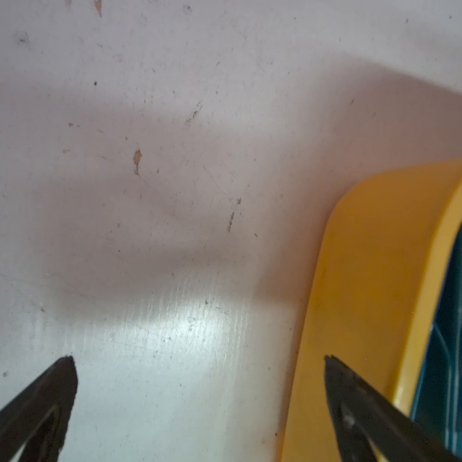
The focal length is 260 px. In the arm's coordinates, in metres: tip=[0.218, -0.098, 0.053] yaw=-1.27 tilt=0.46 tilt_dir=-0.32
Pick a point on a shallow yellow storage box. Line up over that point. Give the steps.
Shallow yellow storage box: pixel (393, 223)
Going straight down, the gripper lands at: (173, 321)
Error right in the picture ≈ 0.075 m
Error up in the picture ≈ 0.050 m
Picture right, in the arm's axes = (cos(yaw), sin(yaw)) = (cos(-1.27), sin(-1.27)) = (0.296, -0.955)
Picture up, in the arm's axes = (-sin(yaw), cos(yaw)) = (0.955, 0.296)
Move = error right × picture right + error up × picture up = 0.075 × (0.296, -0.955) + 0.050 × (0.955, 0.296) = (0.070, -0.057) m
Target = tip + move = (0.218, -0.098) + (0.070, -0.057) = (0.288, -0.155) m
Length of the move = √(0.070² + (-0.057)²) = 0.090 m
Lined up before the move (within 0.02 m)? 0.090 ≥ 0.02, so no
